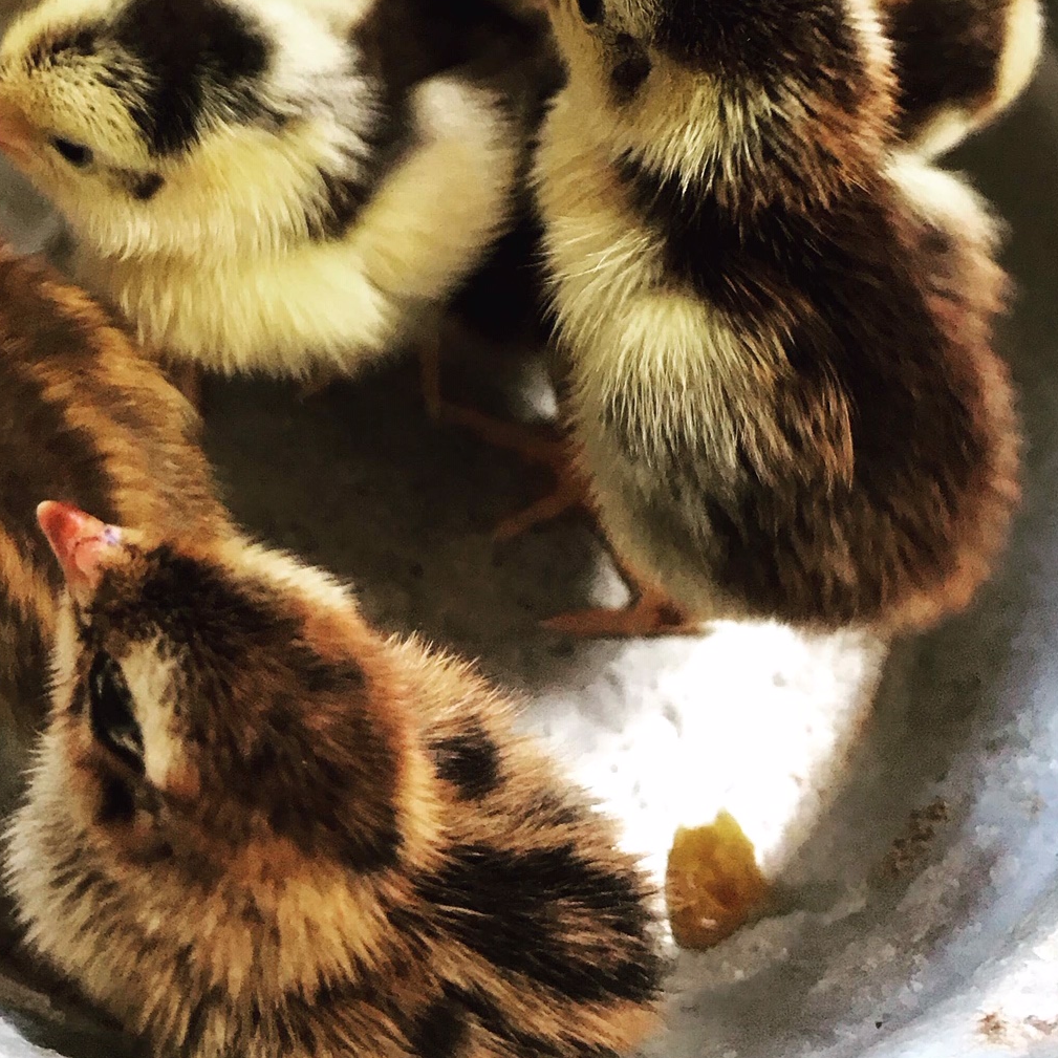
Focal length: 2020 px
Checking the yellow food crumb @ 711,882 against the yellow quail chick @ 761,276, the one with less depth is the yellow quail chick.
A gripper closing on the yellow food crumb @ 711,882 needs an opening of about one centimetre.
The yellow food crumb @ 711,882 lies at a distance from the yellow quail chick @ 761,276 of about seven centimetres.
